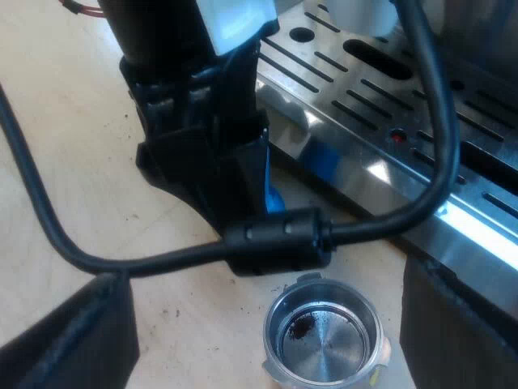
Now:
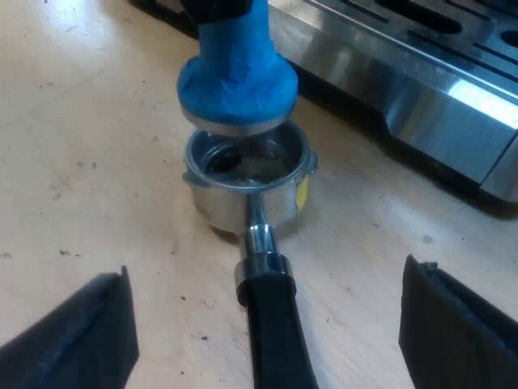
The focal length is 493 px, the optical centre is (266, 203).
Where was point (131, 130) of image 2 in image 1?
[210, 271]
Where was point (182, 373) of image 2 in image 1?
out of view
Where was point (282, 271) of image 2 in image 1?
out of view
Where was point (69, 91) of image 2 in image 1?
[152, 225]
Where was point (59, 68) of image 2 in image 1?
[143, 198]
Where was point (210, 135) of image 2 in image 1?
[288, 305]
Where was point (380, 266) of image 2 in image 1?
out of view
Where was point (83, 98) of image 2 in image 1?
[166, 234]
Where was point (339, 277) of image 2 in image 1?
out of view
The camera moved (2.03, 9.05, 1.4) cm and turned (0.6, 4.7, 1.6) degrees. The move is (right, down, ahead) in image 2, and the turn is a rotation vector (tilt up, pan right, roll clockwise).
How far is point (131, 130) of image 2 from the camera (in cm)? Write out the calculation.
Same point in image 1: (210, 271)
Lens distortion: small
With the camera's turn undone = (210, 271) rotated by (-0.6, -4.7, -1.6) degrees = (170, 279)
Parallax in y = 279 - 130 = 149 px
Pixels from centre = 279 - 203 = 76 px
Depth = (focal length × move down - pixels from centre × move ahead) / parallax = (493 × 9.05 - 76 × 1.4) / 149 = (4461.65 - 106.4) / 149 = 4355.25 / 149 = 29.2 cm
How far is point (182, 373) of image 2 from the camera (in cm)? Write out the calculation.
Same point in image 1: out of view, so can't triangulate
Depth by eye ≈ 20.4 cm
